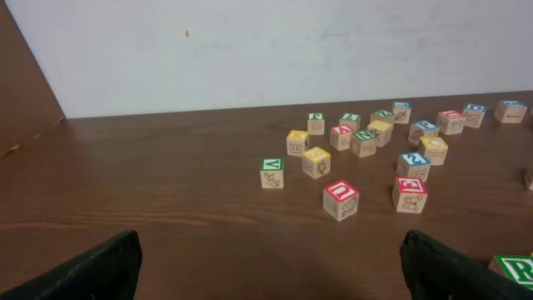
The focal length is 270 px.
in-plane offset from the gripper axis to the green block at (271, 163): 0.3 centimeters to the right / 10.7 centimeters down.
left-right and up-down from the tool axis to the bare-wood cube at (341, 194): 8.3 centimeters to the right / 10.9 centimeters down.
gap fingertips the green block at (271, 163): 27.5 centimeters.
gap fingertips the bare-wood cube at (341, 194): 23.0 centimeters.
